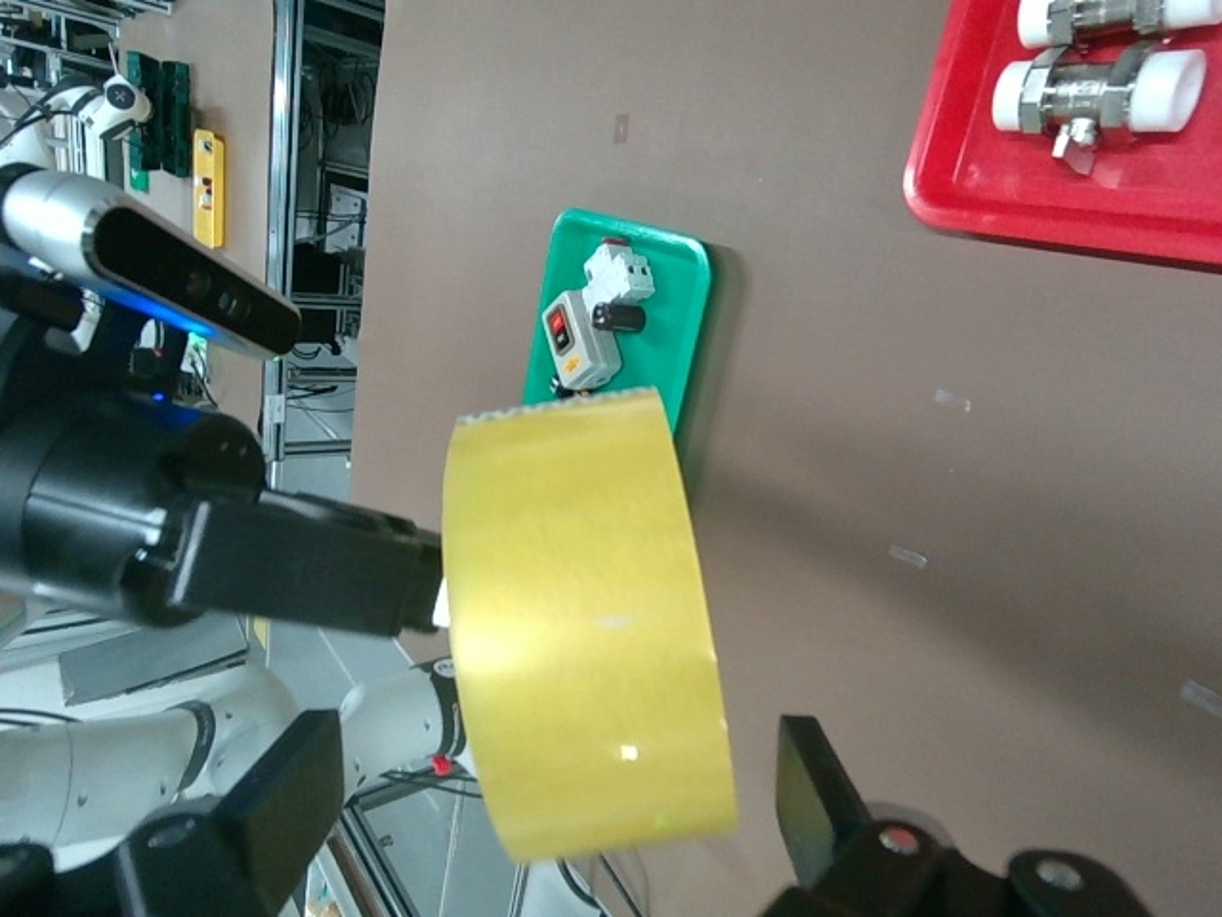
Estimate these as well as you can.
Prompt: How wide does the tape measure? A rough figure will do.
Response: The width across the tape works out to 5 cm.

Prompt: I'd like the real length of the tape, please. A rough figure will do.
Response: The real-world length of the tape comes to approximately 10 cm.

